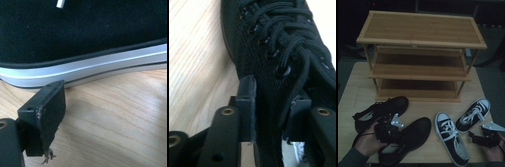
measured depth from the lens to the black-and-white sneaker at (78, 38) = 0.08 meters
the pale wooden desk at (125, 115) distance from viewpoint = 0.10 meters
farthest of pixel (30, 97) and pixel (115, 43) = pixel (30, 97)
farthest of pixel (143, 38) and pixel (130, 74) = pixel (130, 74)
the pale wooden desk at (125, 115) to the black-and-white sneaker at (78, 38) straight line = 0.06 meters
